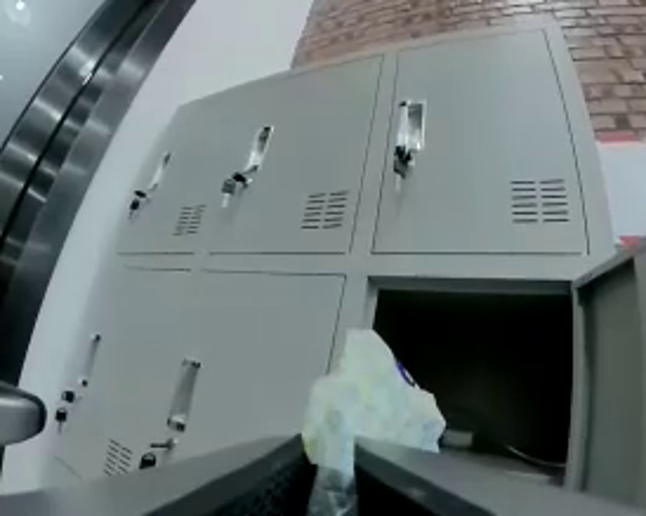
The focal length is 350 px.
the open locker located at (470,371) vs pixel (255,27) closest: the open locker located at (470,371)
distance from camera to pixel (152,201): 73.4 cm
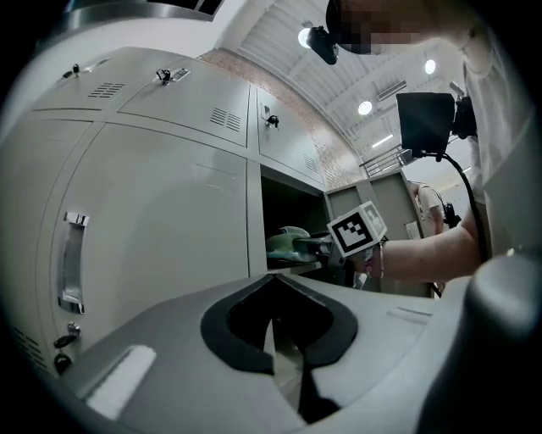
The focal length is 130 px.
the bag located at (288,241) vs pixel (246,259) closest: pixel (246,259)
distance from camera to the shelf located at (298,268): 27.8 cm
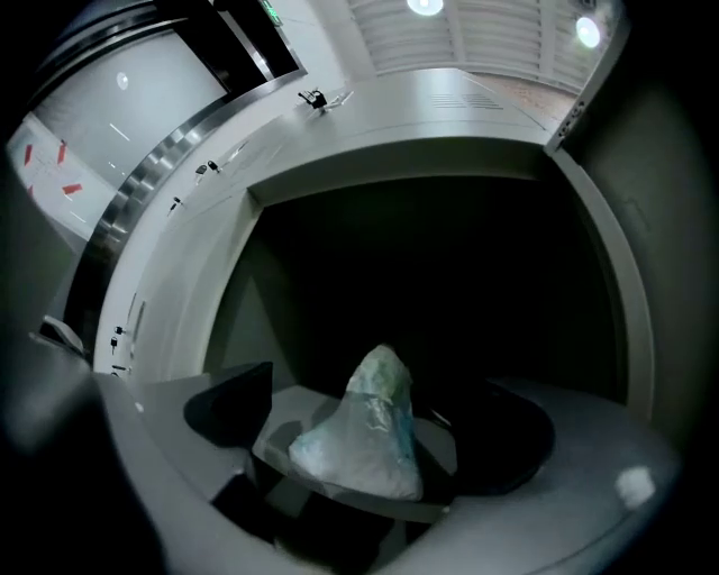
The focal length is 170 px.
pixel (285,337) vs pixel (233,225) closest: pixel (233,225)
distance from camera to pixel (227,256): 12.6 cm
